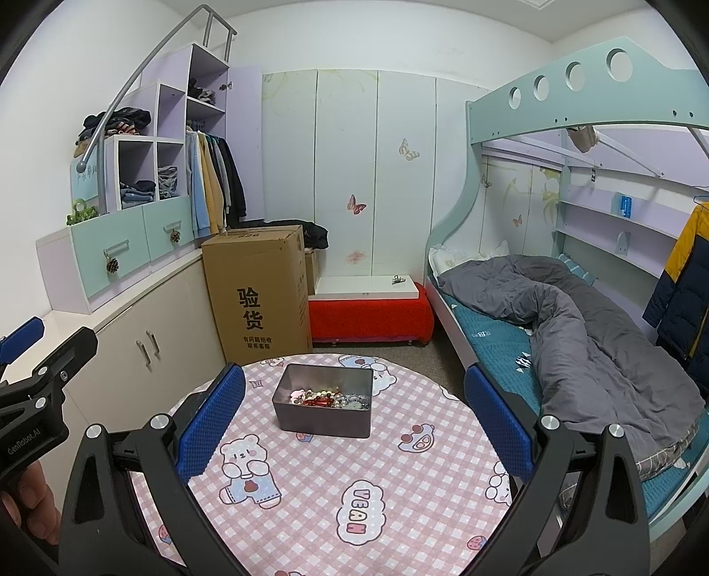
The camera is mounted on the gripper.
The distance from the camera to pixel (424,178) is 1.65 m.
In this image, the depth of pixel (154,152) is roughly 0.82 m.
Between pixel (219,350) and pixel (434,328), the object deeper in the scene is pixel (434,328).
